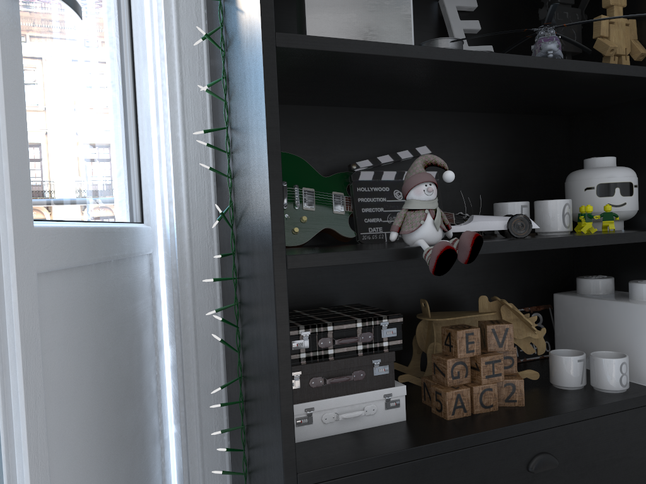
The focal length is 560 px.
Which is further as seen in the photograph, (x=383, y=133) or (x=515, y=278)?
(x=515, y=278)

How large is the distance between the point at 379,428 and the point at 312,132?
1.91ft

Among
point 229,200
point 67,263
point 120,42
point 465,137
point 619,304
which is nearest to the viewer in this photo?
point 67,263

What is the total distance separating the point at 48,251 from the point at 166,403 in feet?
2.02

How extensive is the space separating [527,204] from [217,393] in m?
0.70

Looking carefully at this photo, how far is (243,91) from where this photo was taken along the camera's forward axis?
0.84m

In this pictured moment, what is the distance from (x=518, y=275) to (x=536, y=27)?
601mm

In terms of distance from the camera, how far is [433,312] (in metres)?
1.18

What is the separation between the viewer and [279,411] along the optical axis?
2.52 ft

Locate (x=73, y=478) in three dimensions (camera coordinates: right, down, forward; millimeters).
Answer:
(-321, 299, 721)

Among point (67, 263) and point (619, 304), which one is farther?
point (619, 304)

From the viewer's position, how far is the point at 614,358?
3.62 feet

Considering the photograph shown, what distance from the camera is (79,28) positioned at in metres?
0.84

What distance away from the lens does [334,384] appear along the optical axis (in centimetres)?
91

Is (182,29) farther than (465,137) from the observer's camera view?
No

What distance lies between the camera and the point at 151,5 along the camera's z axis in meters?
1.14

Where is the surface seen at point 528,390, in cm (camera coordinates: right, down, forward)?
(40, 28, 110)

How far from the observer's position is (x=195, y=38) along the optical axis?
1069 millimetres

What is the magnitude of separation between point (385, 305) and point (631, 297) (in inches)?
19.7

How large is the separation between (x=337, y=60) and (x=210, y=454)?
2.52 feet

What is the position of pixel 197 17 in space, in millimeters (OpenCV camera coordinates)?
(-240, -438, 1069)

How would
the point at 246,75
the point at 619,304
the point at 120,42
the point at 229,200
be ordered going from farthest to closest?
the point at 619,304
the point at 120,42
the point at 229,200
the point at 246,75

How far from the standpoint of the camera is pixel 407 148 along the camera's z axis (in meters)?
1.22
